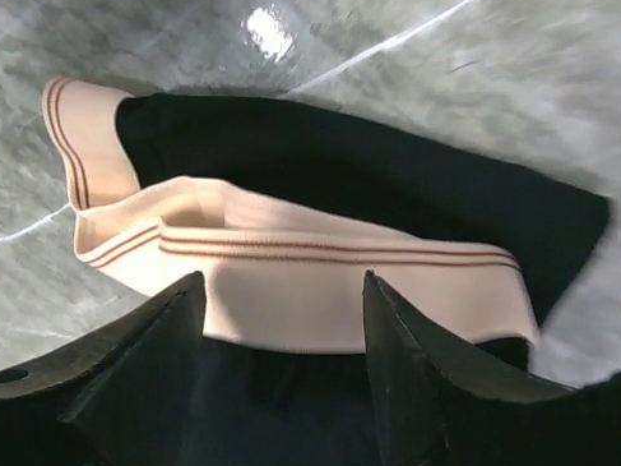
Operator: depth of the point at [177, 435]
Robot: 11.8 cm.
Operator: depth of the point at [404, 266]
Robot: 17.3 cm.
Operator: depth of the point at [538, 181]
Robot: 16.9 cm.
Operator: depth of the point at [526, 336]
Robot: 17.6 cm.
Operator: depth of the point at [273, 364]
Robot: 22.9 cm.
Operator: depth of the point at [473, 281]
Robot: 17.3 cm.
